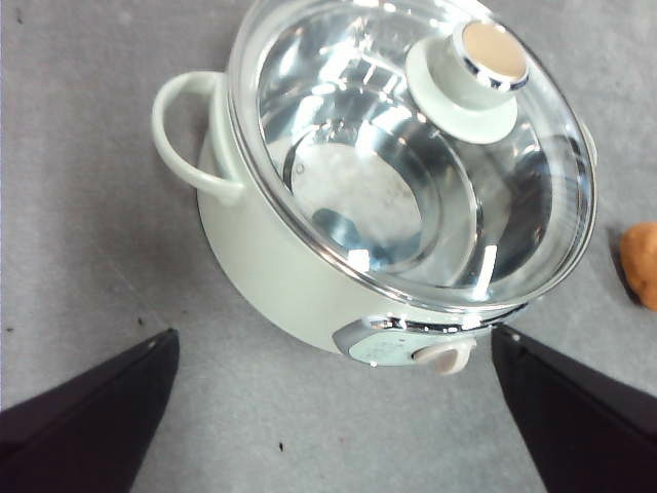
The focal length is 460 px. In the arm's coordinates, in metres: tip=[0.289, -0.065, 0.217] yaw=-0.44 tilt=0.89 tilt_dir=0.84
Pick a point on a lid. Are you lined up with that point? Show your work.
Lid: pixel (404, 134)
Spot straight below the gripper: (230, 427)
Offset right in the image ~ 0.110 m
Offset up in the image ~ 0.222 m
Image right, in the arm's axes = (cos(yaw), sin(yaw)) = (cos(-0.44), sin(-0.44)) = (0.905, -0.426)
Image up, in the arm's axes = (-sin(yaw), cos(yaw)) = (0.426, 0.905)
Move = offset right * image right + offset up * image up = 0.110 * (0.905, -0.426) + 0.222 * (0.426, 0.905) = (0.194, 0.154) m
Target = tip + move = (0.289, -0.065) + (0.194, 0.154) = (0.483, 0.089) m
Distance to move = sqrt(0.194**2 + 0.154**2) = 0.248 m
Lined up (within 0.02 m)? 0.248 >= 0.02, so no
